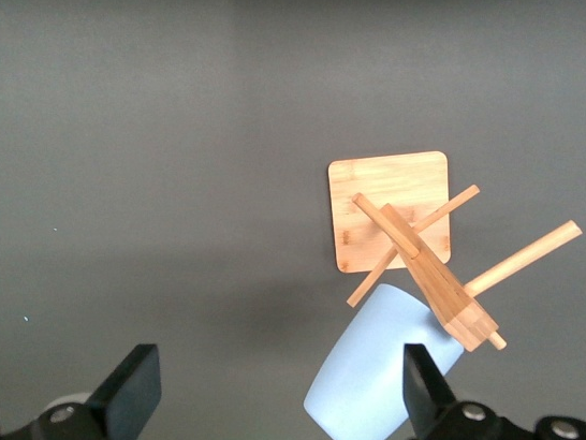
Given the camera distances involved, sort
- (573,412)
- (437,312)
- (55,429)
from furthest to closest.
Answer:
(573,412) → (437,312) → (55,429)

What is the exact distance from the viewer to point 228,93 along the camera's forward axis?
56.6 cm

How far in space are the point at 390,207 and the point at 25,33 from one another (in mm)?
551

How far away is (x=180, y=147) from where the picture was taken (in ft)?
1.92

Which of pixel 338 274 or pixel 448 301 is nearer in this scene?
pixel 448 301

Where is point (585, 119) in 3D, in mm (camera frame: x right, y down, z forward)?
(397, -136, 549)

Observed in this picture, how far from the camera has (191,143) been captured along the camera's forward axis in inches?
22.91

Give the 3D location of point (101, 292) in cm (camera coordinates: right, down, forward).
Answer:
(-29.1, 11.0, 63.6)

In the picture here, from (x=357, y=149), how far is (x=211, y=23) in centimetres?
25.9

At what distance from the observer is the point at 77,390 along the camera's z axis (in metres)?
0.67

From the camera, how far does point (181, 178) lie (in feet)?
1.95

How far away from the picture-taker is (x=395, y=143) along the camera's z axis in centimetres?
56.8

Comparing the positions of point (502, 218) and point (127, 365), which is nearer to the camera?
point (127, 365)

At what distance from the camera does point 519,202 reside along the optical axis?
576mm

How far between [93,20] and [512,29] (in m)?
0.56

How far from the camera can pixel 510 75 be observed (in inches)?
21.33

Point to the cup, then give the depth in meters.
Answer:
(367,383), 0.278 meters

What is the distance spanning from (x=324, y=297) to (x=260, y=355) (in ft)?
0.45
